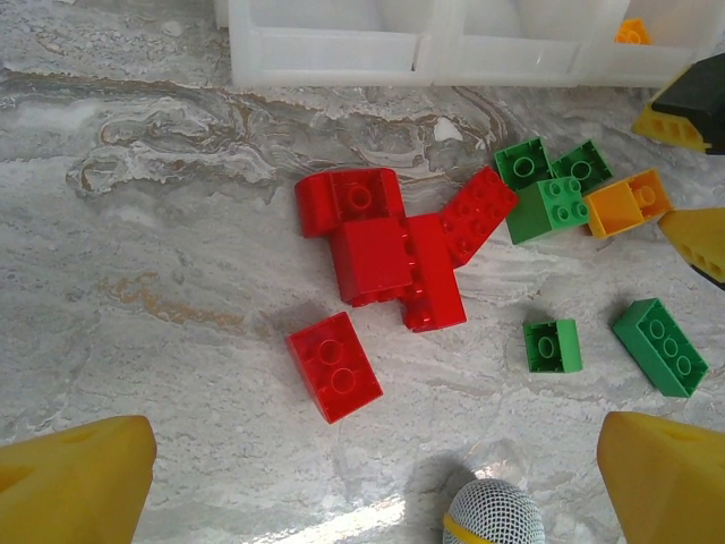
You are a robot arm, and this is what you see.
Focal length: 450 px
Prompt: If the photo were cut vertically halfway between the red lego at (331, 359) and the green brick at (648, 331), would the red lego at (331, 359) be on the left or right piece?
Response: left

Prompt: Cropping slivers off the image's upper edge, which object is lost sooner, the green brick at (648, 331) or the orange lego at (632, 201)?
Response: the orange lego

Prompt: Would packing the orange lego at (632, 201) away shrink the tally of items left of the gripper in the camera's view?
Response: no

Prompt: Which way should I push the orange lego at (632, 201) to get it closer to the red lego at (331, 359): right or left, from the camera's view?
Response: left

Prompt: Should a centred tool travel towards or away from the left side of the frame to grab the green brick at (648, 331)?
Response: away from

